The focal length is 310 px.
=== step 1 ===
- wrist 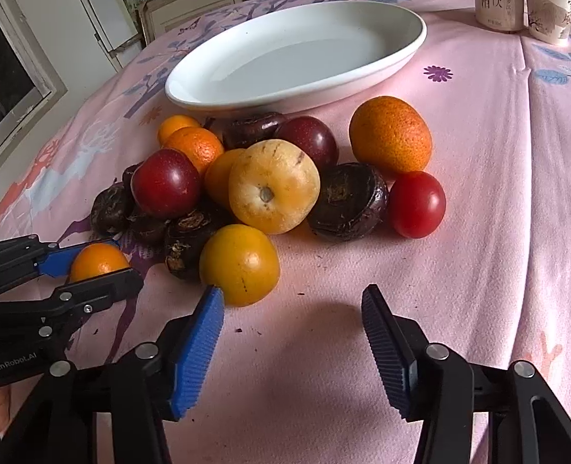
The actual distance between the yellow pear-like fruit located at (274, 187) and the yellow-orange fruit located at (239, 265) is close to 3.6 cm.
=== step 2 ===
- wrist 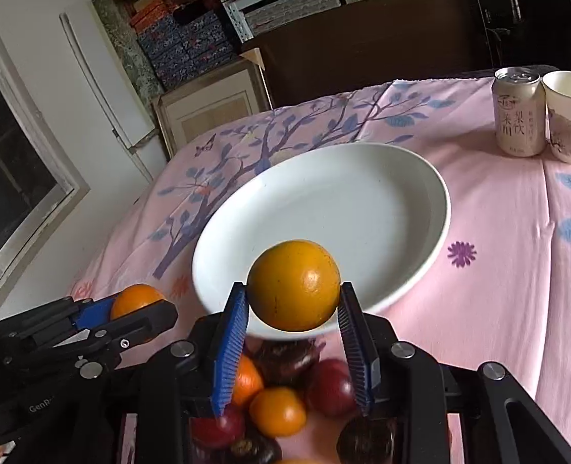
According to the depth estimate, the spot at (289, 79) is 113.3 cm from the camera.
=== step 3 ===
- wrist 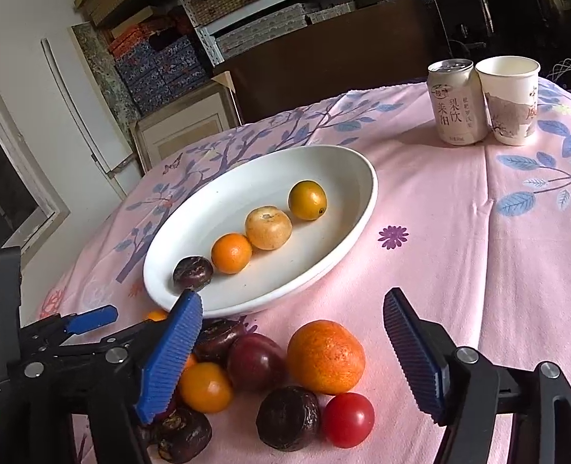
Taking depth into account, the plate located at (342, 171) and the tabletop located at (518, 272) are 21.1 cm apart.
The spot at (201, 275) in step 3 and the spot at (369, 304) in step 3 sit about 15.0 cm from each other.
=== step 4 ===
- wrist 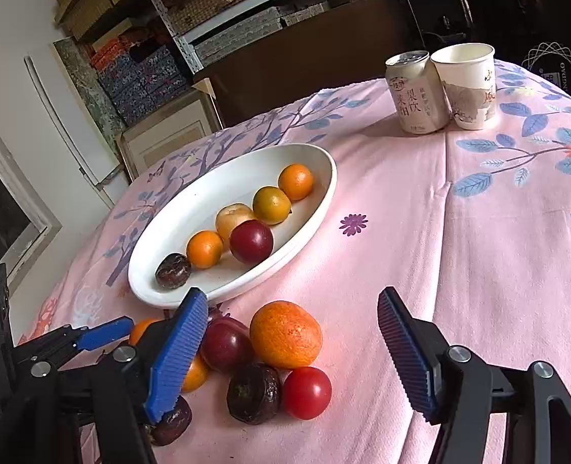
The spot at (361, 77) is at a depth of 102.3 cm.
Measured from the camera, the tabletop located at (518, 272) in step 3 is 16.6 cm away.
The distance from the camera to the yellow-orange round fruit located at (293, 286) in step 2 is 11.7 cm.
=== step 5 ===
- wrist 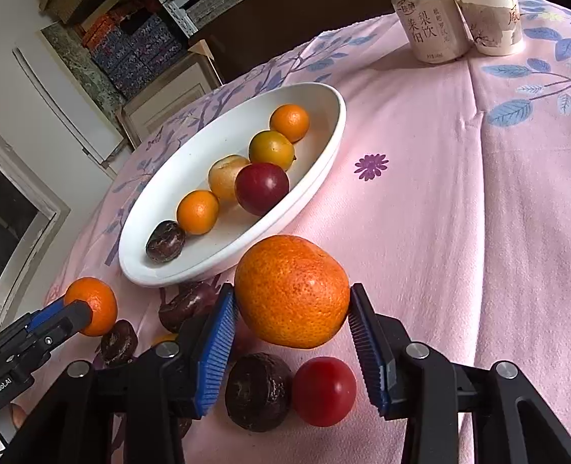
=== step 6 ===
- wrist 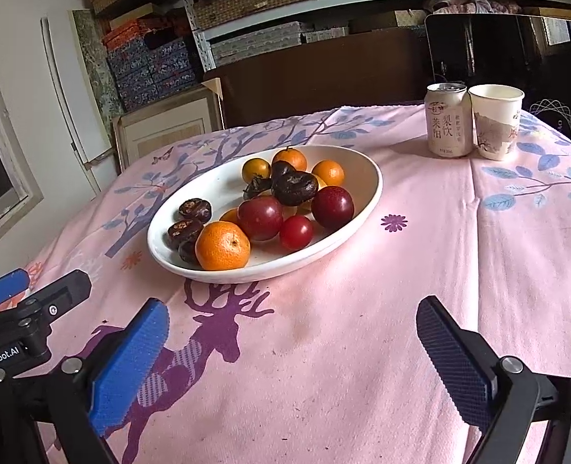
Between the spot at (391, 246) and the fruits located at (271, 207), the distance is 10.9 cm.
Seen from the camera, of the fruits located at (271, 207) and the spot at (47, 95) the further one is the spot at (47, 95).
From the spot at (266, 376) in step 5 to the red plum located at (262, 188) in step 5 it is 12.2 cm.
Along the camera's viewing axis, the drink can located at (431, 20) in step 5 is 21.6 cm out.
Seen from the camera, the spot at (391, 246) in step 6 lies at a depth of 25.9 cm.
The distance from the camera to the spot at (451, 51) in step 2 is 82.3 cm.
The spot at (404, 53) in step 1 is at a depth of 17.9 cm.
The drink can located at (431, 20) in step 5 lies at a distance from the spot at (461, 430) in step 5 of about 30.9 cm.
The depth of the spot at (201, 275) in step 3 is 27.5 cm.
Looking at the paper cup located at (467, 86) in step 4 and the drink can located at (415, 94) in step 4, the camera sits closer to the paper cup.
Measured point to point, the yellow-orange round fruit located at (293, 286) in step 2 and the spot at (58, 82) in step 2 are 151.0 cm apart.
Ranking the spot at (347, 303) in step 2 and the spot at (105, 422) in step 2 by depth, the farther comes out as the spot at (347, 303) in step 2.
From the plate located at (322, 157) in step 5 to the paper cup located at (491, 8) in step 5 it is 20.7 cm.
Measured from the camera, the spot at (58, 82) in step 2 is 99.4 cm away.
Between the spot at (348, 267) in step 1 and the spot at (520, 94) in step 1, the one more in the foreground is the spot at (348, 267) in step 1.
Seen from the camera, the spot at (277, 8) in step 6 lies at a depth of 98.2 cm.
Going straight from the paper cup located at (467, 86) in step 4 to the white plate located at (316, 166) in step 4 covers 18.7 cm.
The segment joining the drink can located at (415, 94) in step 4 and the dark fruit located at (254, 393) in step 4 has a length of 31.9 cm.
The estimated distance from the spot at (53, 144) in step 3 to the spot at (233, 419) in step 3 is 148.6 cm.
